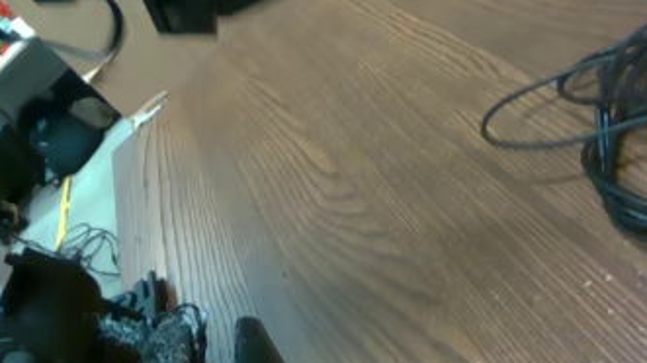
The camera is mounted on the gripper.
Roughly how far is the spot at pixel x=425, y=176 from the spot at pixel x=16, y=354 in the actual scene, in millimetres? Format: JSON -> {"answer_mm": 314}
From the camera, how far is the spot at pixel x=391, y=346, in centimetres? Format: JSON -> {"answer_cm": 42.1}
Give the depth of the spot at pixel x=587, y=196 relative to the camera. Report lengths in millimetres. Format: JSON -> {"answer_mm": 406}
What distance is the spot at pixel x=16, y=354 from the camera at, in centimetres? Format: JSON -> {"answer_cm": 40.3}
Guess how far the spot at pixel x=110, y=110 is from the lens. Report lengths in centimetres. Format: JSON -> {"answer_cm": 344.0}
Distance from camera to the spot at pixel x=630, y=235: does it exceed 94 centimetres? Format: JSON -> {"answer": false}
